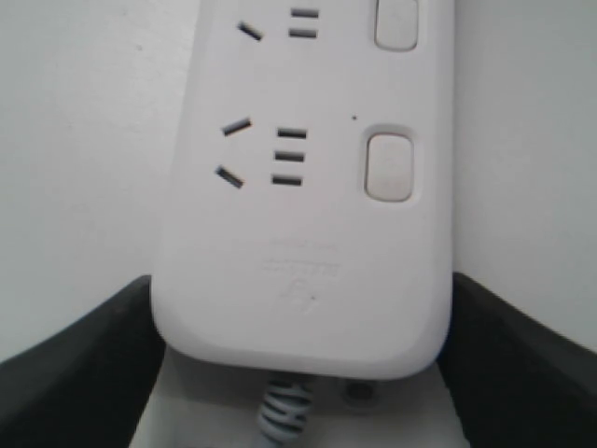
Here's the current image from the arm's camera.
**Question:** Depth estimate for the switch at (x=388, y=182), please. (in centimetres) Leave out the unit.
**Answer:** 11.4

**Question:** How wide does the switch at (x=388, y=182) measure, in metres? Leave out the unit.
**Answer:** 0.012

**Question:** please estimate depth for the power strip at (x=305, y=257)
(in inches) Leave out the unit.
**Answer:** 4.2

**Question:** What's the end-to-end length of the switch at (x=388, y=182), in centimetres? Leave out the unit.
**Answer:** 1.8

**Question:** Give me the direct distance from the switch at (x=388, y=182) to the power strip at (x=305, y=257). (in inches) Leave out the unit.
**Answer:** 1.1

